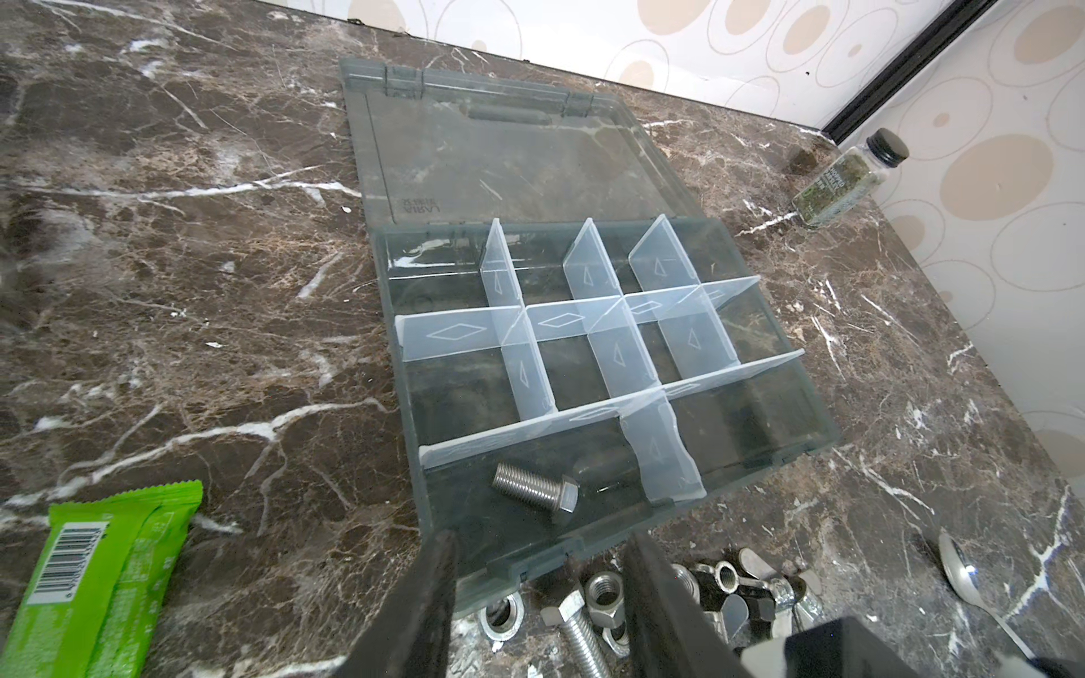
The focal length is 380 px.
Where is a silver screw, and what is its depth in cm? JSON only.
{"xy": [544, 492], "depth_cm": 22.3}
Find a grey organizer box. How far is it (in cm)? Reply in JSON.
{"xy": [593, 356], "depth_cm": 29.6}
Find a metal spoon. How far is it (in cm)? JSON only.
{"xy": [958, 568], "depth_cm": 31.4}
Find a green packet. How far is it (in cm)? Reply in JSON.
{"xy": [92, 601], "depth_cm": 14.7}
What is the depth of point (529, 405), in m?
0.236
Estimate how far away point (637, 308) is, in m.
0.288
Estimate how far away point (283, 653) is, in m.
0.175
